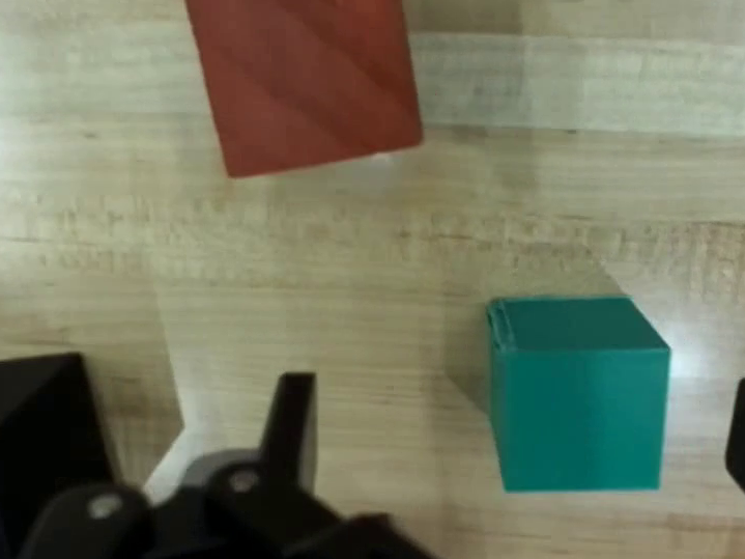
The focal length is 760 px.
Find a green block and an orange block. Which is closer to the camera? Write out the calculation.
Green block: pixel (581, 417), depth ≈ 19.7 cm
Orange block: pixel (308, 61), depth ≈ 16.9 cm
Depths: 16.9 < 19.7
Closer: orange block
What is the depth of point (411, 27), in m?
0.221
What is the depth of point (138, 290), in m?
0.252
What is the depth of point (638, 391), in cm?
19.4
